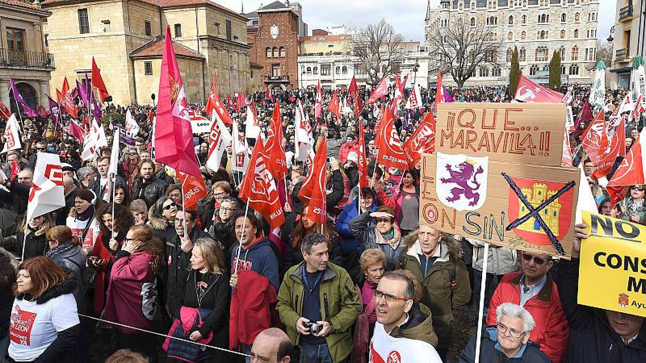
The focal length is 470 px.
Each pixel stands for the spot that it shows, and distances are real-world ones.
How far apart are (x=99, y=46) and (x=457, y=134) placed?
47.7 m

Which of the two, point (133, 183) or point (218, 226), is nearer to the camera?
point (218, 226)

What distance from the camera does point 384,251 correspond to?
4703 millimetres

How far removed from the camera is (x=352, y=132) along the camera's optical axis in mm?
13484

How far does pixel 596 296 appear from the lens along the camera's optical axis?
2752mm

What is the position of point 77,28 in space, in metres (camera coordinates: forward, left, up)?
(44.41, 23.38, 14.57)

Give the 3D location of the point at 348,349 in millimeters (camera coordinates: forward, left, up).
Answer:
(3775, -205, -1366)

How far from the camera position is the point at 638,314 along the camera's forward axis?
2611 mm

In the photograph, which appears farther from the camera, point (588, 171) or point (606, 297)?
point (588, 171)

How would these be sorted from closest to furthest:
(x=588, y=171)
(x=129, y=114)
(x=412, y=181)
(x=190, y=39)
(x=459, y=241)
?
(x=459, y=241) → (x=412, y=181) → (x=588, y=171) → (x=129, y=114) → (x=190, y=39)

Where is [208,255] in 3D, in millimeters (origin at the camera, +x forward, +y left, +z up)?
(3934, 970, -622)

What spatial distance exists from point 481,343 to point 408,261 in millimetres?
1250

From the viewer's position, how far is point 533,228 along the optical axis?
2785 millimetres

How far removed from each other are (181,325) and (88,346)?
852 millimetres

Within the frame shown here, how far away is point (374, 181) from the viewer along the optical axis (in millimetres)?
7582

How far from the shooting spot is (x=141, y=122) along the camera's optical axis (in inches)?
861

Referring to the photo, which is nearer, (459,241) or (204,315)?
(204,315)

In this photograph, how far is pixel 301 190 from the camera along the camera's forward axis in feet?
18.0

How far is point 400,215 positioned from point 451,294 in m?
2.63

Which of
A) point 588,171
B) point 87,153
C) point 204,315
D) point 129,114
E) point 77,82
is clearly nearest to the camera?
point 204,315

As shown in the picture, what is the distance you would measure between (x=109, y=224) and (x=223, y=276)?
213cm

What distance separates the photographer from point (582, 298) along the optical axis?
2791mm

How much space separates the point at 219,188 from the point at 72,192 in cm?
254
